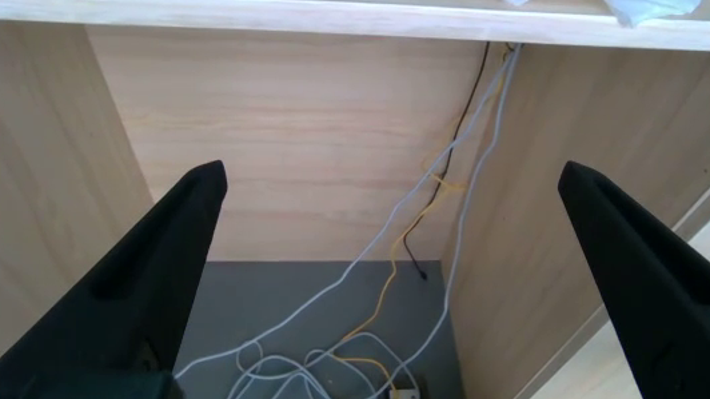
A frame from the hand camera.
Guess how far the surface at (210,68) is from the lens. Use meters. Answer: I'd estimate 0.771 meters.
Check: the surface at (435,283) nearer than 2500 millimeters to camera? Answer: yes
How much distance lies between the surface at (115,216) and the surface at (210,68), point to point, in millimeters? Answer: They're about 329 millimeters apart.
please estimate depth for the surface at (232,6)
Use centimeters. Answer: Looks like 24.9 centimeters.
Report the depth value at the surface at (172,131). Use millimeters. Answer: It's roughly 866 millimeters from the lens.
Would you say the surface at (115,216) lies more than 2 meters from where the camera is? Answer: no
